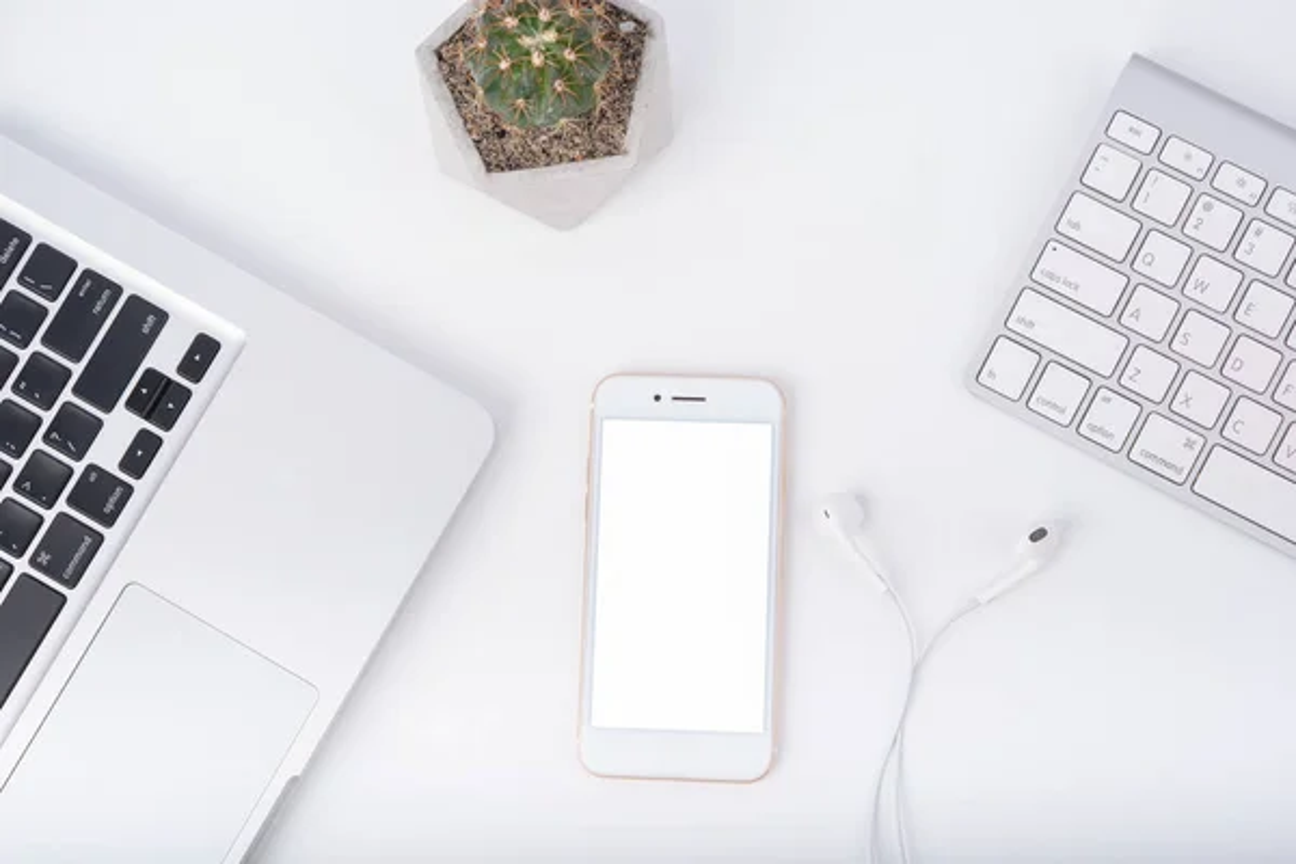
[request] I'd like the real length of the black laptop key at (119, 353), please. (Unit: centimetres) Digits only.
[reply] 3.9
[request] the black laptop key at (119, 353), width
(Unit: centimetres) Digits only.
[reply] 1.5
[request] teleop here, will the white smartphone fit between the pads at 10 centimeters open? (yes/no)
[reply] Yes.
